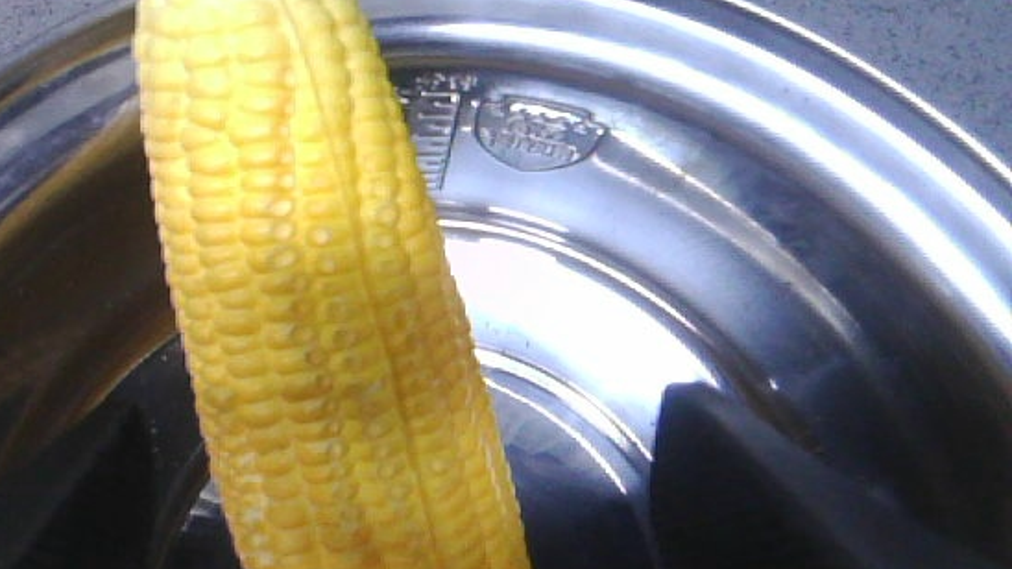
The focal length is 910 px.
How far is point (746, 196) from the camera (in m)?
0.185
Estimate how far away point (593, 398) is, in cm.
23.1
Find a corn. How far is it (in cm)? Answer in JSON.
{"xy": [361, 473], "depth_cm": 14.5}
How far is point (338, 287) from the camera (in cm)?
14.0
